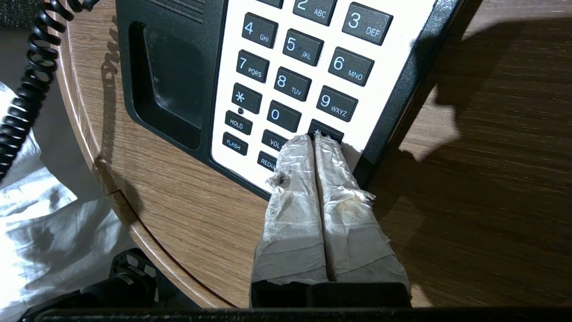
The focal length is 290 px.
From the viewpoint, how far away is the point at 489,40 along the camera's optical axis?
10.8 centimetres

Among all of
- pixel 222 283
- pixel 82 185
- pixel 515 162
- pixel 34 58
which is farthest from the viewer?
pixel 82 185

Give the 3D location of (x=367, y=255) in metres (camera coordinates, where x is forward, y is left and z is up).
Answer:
(0.078, -0.022, -0.025)

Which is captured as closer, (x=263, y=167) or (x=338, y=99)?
(x=338, y=99)

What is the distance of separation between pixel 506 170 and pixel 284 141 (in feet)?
0.310

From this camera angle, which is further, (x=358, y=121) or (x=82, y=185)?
(x=82, y=185)

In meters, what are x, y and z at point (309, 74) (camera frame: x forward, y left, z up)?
(0.111, -0.009, 0.034)

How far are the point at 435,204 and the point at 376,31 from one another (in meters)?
0.088

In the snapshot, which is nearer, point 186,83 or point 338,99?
point 338,99

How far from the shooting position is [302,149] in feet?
0.367

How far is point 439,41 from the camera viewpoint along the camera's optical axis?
0.293 ft

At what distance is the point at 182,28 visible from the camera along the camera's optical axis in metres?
0.125

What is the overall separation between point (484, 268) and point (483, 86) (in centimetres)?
8.6

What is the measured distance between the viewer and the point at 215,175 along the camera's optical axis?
0.194 metres

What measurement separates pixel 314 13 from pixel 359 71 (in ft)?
0.084

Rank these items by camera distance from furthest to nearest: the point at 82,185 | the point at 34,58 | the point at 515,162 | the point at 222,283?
the point at 82,185 > the point at 222,283 > the point at 34,58 > the point at 515,162

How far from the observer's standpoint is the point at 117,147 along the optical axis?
0.763ft

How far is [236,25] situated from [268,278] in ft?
0.314

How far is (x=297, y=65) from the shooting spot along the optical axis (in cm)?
11.2

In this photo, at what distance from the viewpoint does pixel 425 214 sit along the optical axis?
0.142 meters

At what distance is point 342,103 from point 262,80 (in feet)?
0.114

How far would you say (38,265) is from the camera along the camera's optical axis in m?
0.520

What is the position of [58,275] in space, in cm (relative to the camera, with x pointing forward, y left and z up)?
(54.5, 43.8, -21.6)
